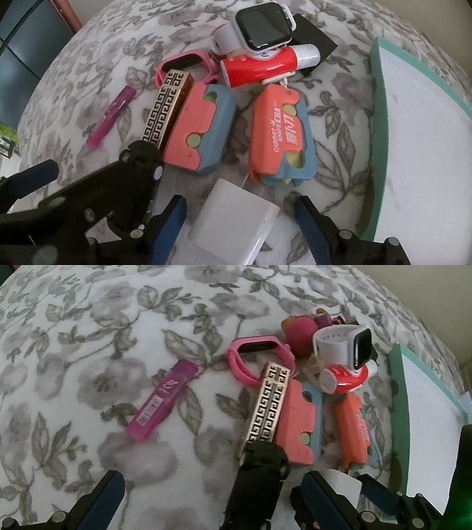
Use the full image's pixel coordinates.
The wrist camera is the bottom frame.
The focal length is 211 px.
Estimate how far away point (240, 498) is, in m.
0.126
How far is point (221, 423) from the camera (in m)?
0.169
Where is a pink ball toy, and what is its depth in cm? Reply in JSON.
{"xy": [298, 331], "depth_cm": 17.4}
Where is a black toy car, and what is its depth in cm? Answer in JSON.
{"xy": [254, 495], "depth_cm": 12.7}
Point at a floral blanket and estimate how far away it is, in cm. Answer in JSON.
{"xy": [83, 320], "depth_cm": 19.9}
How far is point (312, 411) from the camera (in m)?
0.159
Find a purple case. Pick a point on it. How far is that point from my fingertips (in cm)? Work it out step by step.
Where the fingertips would meet: at (211, 467), depth ≈ 13.1 cm
Purple case: at (161, 404), depth ≈ 16.1 cm
Forward = object depth - fingertip depth = 16.1 - 13.1 = 3.0 cm
Right of the fingertips ≈ -3.9 cm
Down from the fingertips ≈ -4.1 cm
Total distance = sqrt(forward^2 + right^2 + down^2) = sqrt(3.0^2 + (-3.9)^2 + (-4.1)^2) = 6.4 cm
